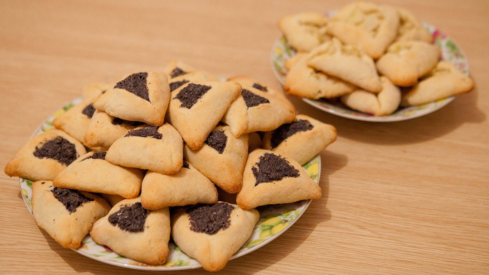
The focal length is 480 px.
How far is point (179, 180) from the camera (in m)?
0.374
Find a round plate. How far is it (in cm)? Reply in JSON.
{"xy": [175, 257], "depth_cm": 36.4}
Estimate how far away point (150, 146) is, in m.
0.375
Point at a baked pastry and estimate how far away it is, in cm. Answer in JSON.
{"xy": [100, 176], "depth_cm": 37.7}
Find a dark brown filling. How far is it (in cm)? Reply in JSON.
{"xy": [209, 217], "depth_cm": 37.4}
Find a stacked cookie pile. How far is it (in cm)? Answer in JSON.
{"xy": [171, 164], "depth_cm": 36.9}
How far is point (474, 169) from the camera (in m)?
0.491
